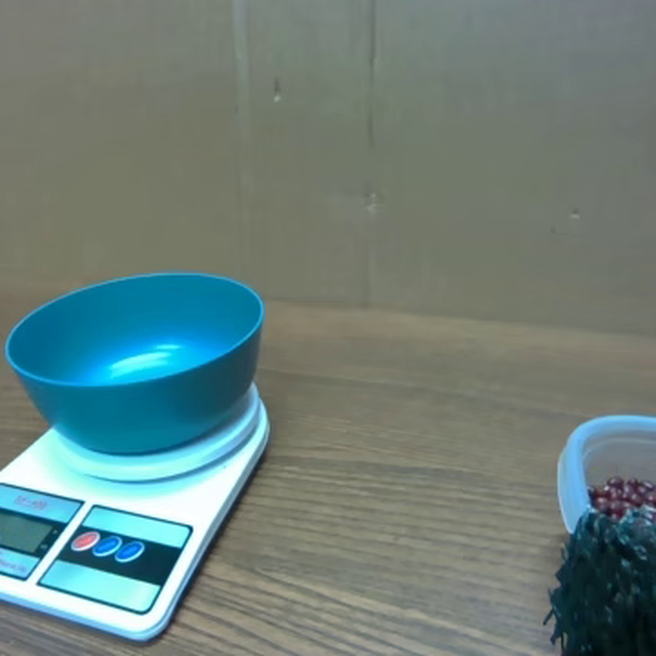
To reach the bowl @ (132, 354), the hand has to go left.
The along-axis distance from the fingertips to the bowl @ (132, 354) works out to 339mm.
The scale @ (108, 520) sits 275mm from the gripper's fingertips.
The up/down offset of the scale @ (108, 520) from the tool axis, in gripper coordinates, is 171mm down.
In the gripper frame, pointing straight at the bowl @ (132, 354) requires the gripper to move down.
